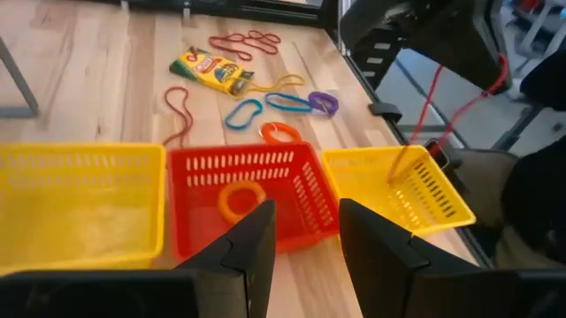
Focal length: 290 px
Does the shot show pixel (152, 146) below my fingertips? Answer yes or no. No
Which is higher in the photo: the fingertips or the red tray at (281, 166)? The red tray at (281, 166)
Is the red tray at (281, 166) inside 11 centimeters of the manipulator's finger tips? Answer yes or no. No
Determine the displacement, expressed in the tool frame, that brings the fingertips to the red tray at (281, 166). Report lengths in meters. Left: 0.015 meters, down: 0.064 meters, forward: 0.216 meters
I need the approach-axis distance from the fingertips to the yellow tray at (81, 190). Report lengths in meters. 0.158 meters
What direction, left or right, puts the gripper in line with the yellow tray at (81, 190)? Left
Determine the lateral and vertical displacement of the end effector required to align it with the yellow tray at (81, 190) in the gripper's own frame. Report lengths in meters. Left: 0.212 meters, down: 0.068 meters
